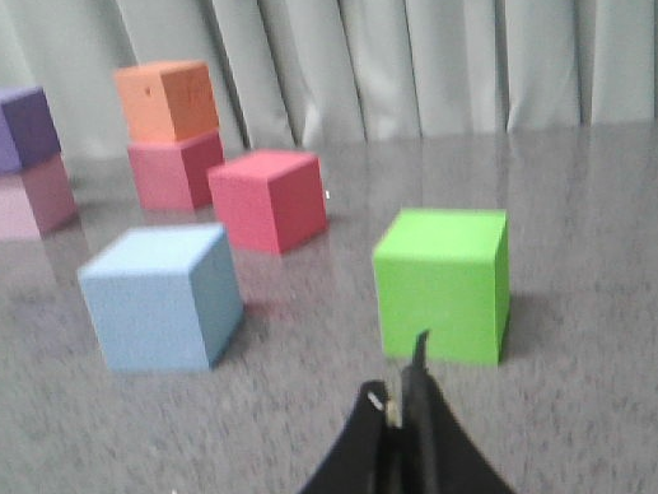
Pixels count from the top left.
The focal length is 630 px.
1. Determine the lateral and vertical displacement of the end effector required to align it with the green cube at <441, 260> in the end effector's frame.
Right: 2.1 centimeters, then down: 3.8 centimeters.
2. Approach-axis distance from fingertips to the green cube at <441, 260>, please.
Approx. 18.7 centimeters.
